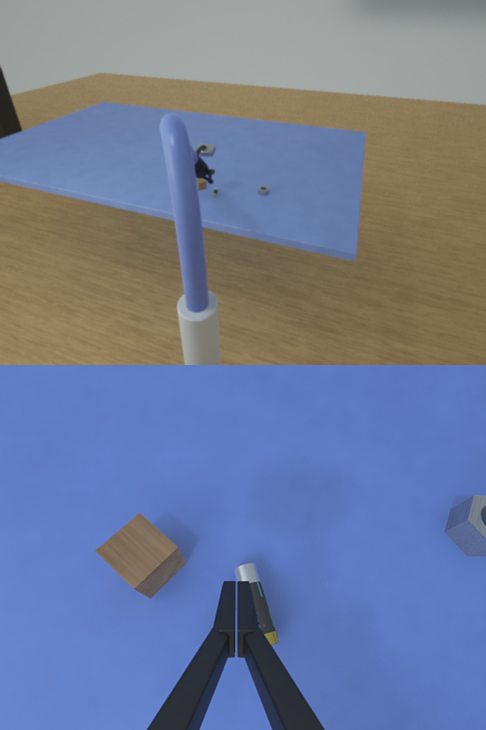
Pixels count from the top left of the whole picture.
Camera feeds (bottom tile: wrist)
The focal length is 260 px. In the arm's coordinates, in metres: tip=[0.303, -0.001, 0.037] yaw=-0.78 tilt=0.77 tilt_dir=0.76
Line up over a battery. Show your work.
Battery: pixel (259, 598)
Where the gripper would land if lowered vertically: (233, 605)
Gap right in the picture ~ 0.015 m
Gap up in the picture ~ 0.003 m
Picture right, in the arm's axes = (cos(yaw), sin(yaw)) = (cos(-0.78), sin(-0.78)) = (0.711, -0.703)
Picture up, in the arm's axes = (-sin(yaw), cos(yaw)) = (0.703, 0.711)
Move = gap right * picture right + gap up * picture up = 0.015 * (0.711, -0.703) + 0.003 * (0.703, 0.711) = (0.013, -0.008) m
Goal = tip + move = (0.303, -0.001) + (0.013, -0.008) = (0.316, -0.009) m
Distance to move = sqrt(0.013**2 + (-0.008)**2) = 0.015 m
Lined up before the move (within 0.02 m)? 0.015 < 0.02, so yes
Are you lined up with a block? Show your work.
Block: pixel (142, 556)
Where the gripper would land if lowered vertically: (233, 605)
Gap right in the picture ~ -0.051 m
Gap up in the picture ~ 0.023 m
Picture right, in the arm's axes = (cos(yaw), sin(yaw)) = (cos(-0.78), sin(-0.78)) = (0.711, -0.703)
Picture up, in the arm's axes = (-sin(yaw), cos(yaw)) = (0.703, 0.711)
Move = gap right * picture right + gap up * picture up = -0.051 * (0.711, -0.703) + 0.023 * (0.703, 0.711) = (-0.020, 0.052) m
Goal = tip + move = (0.303, -0.001) + (-0.020, 0.052) = (0.283, 0.051) m
Distance to move = sqrt((-0.020)**2 + 0.052**2) = 0.056 m
Lined up (within 0.02 m)? 0.056 >= 0.02, so no
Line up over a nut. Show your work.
Nut: pixel (468, 526)
Where the gripper would land if lowered vertically: (233, 605)
Gap right in the picture ~ 0.159 m
Gap up in the picture ~ 0.053 m
Picture right, in the arm's axes = (cos(yaw), sin(yaw)) = (cos(-0.78), sin(-0.78)) = (0.711, -0.703)
Picture up, in the arm's axes = (-sin(yaw), cos(yaw)) = (0.703, 0.711)
Move = gap right * picture right + gap up * picture up = 0.159 * (0.711, -0.703) + 0.053 * (0.703, 0.711) = (0.150, -0.074) m
Goal = tip + move = (0.303, -0.001) + (0.150, -0.074) = (0.453, -0.075) m
Distance to move = sqrt(0.150**2 + (-0.074)**2) = 0.167 m
Lined up before the move (within 0.02 m)? 0.167 >= 0.02, so no
